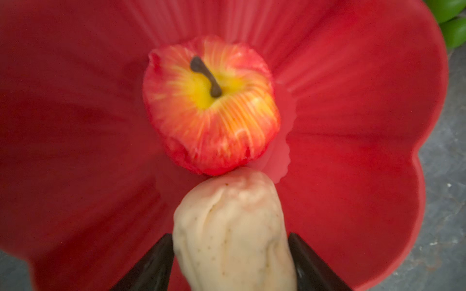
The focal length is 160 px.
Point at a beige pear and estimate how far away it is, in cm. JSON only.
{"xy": [234, 227], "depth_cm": 6.9}
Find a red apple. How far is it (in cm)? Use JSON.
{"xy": [209, 105], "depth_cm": 6.6}
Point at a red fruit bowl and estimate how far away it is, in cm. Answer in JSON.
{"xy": [352, 125], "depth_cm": 11.0}
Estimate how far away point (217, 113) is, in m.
0.065
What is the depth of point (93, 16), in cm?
10.2
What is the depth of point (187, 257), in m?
0.069
